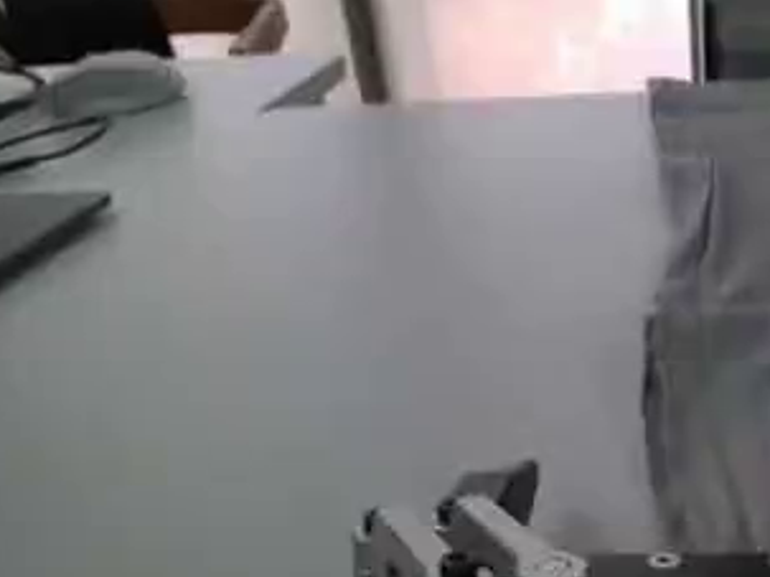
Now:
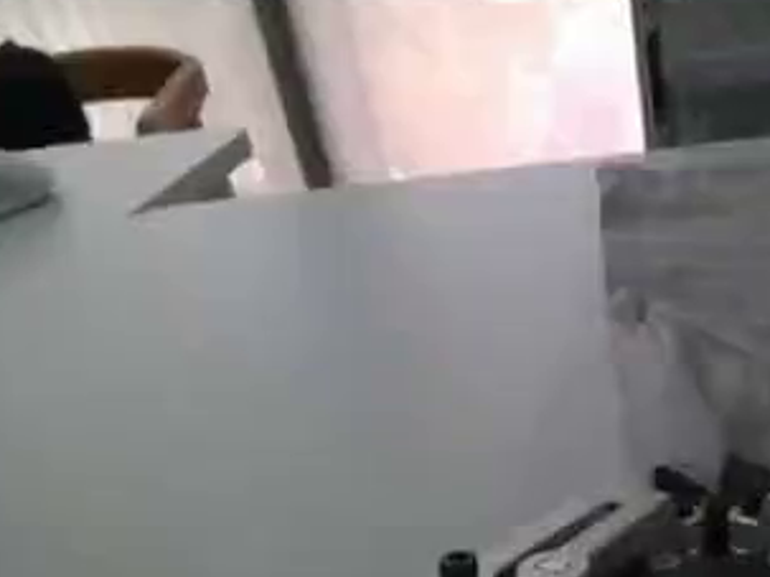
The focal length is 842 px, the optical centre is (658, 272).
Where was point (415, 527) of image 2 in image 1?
[521, 324]
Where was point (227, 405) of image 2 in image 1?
[362, 245]
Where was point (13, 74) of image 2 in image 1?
[112, 3]
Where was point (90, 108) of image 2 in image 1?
[177, 38]
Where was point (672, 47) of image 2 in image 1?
[728, 14]
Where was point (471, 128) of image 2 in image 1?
[526, 84]
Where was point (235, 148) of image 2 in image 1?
[336, 68]
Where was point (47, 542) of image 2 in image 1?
[239, 319]
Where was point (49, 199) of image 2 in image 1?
[182, 97]
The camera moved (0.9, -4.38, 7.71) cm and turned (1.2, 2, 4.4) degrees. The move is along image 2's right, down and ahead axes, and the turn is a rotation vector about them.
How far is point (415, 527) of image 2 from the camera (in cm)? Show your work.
In image 1: (521, 324)
Lens distortion: small
With the camera's turn undone = (521, 324) rotated by (-1.2, -2, -4.4) degrees = (496, 354)
Disparity in y = 354 - 527 = -173 px
Pixels from centre = 354 - 272 = 82 px
Depth = (focal length · move down - pixels from centre · move ahead) / disparity = (842 · (-4.38) - 82 · 7.71) / (-173) = (-3687.96 - 632.22) / (-173) = -4320.18 / (-173) = 25.0 cm
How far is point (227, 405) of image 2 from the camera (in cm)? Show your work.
In image 1: (362, 245)
Lens distortion: small
With the camera's turn undone = (362, 245) rotated by (-1.2, -2, -4.4) degrees = (328, 287)
Disparity in y = 287 - 405 = -118 px
Pixels from centre = 287 - 272 = 15 px
Depth = (focal length · move down - pixels from centre · move ahead) / disparity = (842 · (-4.38) - 15 · 7.71) / (-118) = (-3687.96 - 115.65) / (-118) = -3803.61 / (-118) = 32.2 cm
